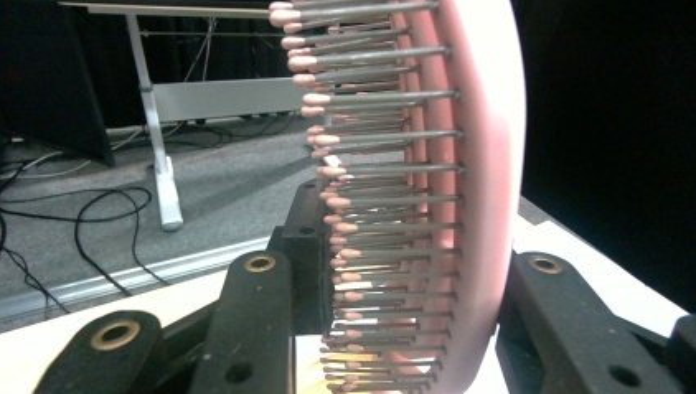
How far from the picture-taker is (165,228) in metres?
1.269

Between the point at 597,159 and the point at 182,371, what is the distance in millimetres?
1253

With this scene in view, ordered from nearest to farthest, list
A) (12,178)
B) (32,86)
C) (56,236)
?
1. (56,236)
2. (32,86)
3. (12,178)

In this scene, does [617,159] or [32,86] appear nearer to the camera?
[617,159]

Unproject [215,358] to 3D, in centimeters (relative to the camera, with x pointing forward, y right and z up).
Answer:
(5.1, -1.9, -2.3)

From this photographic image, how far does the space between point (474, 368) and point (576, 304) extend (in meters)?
0.028

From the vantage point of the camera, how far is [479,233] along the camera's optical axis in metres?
0.064

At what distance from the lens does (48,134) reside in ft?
4.642

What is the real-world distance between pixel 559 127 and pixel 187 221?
132.3 centimetres

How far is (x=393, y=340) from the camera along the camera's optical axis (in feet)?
0.275

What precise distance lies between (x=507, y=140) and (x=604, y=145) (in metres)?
1.201

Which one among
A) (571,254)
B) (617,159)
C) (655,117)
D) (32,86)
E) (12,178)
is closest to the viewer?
(571,254)

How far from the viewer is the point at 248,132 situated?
193.3cm

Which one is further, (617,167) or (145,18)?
(145,18)

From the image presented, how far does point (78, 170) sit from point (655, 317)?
6.064 feet

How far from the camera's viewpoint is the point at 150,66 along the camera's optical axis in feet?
4.993

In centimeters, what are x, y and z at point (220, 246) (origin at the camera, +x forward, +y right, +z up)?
(125.2, -44.8, -17.3)

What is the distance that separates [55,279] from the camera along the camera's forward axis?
3.479ft

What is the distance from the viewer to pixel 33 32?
1.151 m

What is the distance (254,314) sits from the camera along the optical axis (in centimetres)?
6.0

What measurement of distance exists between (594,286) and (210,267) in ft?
3.508

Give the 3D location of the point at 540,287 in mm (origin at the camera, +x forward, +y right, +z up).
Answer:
(66, 35, -17)

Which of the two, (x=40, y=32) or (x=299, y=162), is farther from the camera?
(x=299, y=162)
